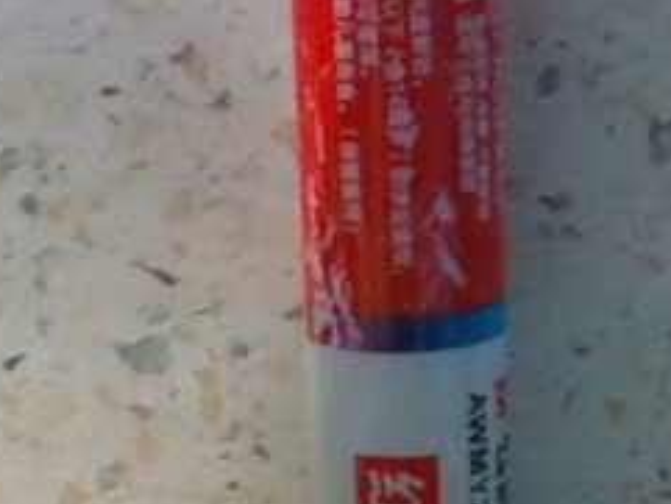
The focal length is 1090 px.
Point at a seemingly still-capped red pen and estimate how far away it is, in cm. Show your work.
Location: (399, 6)
Endpoints: (302, 260), (505, 256)
Span in the image = sqrt((505 - 302)**2 + (260 - 256)**2) = 203 px
Physical span ~ 1.4 cm
Distance = focal length * physical span / span in the image = 1090 * 1.4 / 203 = 7.5 cm
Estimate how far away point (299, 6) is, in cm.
7.4
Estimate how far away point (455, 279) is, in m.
0.074
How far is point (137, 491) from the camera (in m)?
0.096
